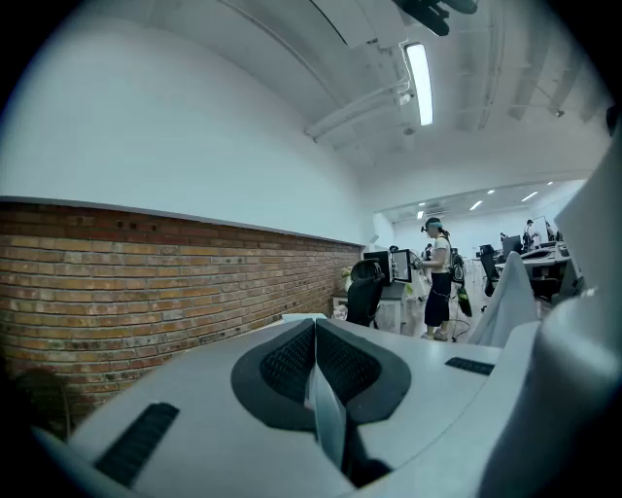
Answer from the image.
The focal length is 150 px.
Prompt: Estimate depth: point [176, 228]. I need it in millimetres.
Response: 637 mm

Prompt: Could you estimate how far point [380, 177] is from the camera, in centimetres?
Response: 274.0 cm

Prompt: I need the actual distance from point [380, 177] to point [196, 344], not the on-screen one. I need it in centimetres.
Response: 360.4 cm

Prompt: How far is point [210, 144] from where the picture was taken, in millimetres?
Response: 681 mm

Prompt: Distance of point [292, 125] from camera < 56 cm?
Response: no

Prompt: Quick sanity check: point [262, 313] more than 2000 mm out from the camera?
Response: no

